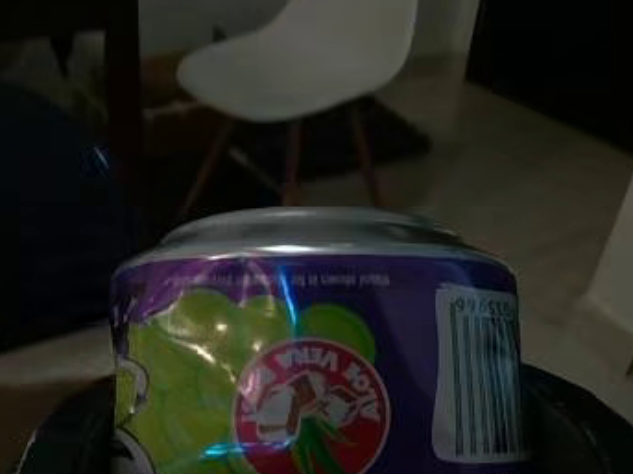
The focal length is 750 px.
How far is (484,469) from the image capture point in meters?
0.084

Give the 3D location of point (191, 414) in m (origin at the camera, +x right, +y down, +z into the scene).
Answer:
(-0.014, 0.019, 0.081)

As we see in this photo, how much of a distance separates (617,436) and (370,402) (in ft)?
0.089

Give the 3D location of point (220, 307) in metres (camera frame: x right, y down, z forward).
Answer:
(-0.011, 0.008, 0.083)

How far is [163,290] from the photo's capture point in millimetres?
86

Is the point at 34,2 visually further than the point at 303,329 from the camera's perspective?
Yes

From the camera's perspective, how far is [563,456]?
0.087 meters

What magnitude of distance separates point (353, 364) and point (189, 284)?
2.0 cm

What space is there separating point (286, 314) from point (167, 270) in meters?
0.016

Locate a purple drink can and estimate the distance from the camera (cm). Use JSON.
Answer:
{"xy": [312, 463], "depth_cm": 7.9}

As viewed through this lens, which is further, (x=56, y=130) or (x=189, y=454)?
(x=56, y=130)

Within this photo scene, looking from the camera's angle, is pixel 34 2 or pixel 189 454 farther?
pixel 34 2

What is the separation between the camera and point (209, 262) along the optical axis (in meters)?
0.085

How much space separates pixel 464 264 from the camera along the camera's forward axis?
89 millimetres

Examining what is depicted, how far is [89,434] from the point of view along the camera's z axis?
0.275ft

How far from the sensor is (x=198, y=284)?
85 millimetres

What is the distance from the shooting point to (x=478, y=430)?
0.279 ft
